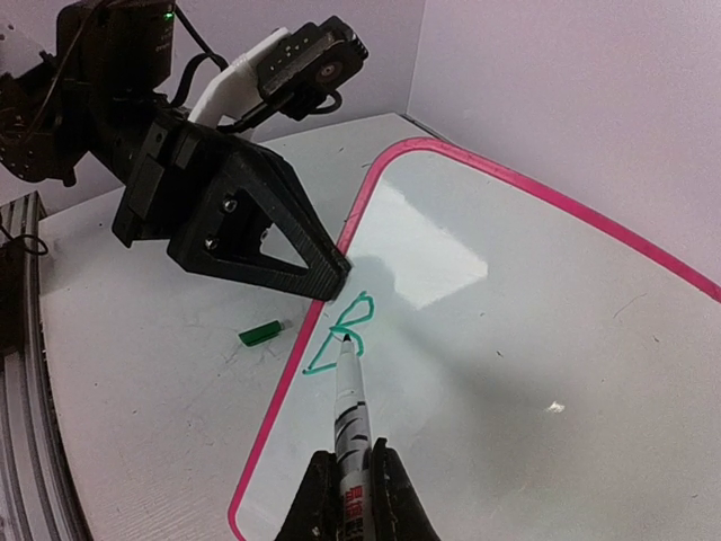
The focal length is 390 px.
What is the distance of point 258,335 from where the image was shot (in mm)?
370

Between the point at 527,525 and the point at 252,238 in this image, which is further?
the point at 252,238

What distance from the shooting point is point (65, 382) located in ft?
1.009

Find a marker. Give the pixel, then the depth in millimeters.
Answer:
(350, 406), 106 millimeters

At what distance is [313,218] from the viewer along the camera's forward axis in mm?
182

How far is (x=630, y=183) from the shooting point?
470 millimetres

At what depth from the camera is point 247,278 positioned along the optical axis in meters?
0.179

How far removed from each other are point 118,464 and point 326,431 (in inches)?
8.79

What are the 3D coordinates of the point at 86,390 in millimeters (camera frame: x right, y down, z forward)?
(-260, 117, 307)

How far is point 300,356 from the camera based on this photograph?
187mm

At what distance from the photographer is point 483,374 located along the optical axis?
0.499ft

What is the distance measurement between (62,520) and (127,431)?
0.106m

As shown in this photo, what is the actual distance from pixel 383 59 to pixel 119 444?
756mm

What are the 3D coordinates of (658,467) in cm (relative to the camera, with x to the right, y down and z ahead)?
(13.7, 8.8, 12.0)

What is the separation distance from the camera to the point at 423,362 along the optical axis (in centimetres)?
16.3

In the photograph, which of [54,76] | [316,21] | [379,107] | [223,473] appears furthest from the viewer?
[379,107]

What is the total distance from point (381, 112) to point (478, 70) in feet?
0.778

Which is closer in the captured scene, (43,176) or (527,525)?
(527,525)
